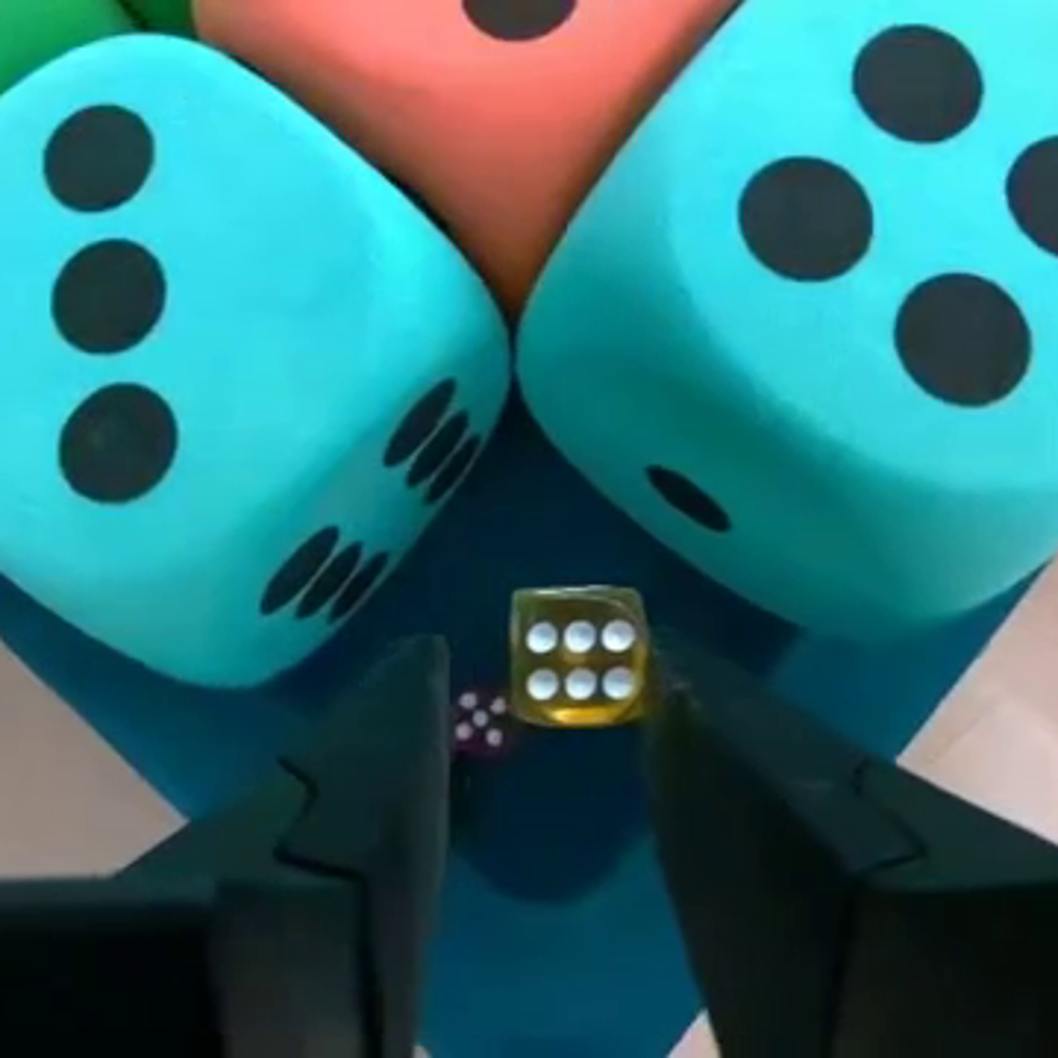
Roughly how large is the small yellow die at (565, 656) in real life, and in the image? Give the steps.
Real span ~ 1.6 cm
Endpoints: (509, 656), (653, 656)
Span in pixels = 653 - 509 = 144 px
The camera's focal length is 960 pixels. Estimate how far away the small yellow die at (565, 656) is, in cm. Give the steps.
Distance from the camera = focal length * real span / span in pixels = 960 * 1.6 / 144 = 10.7 cm
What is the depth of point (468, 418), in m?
0.16
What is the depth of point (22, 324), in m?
0.14
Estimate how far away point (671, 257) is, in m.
0.12
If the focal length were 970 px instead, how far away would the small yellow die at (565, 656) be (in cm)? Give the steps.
Distance from the camera = focal length * real span / span in pixels = 970 * 1.6 / 144 = 10.8 cm
